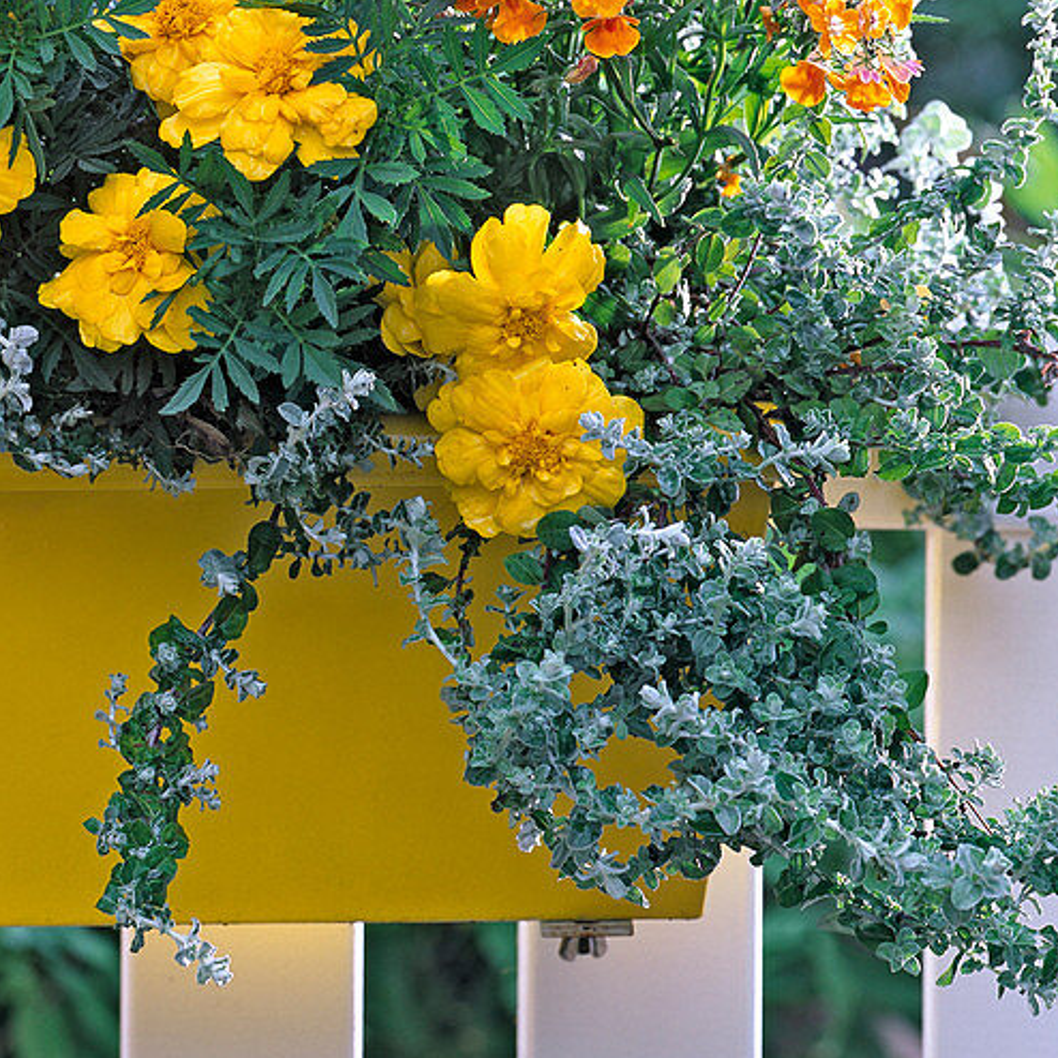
Input: Quick check: how far is the yellow marigold flower at [527, 446] from the spot at [688, 84]? Report lengths in millimetres.
Output: 146
Input: depth of the spot at [52, 510]
Report lengths in millimetres.
Output: 1169
Input: Find the distance between the yellow marigold flower at [527, 446] and the camera. Report lengths in millimetres.
Output: 1091
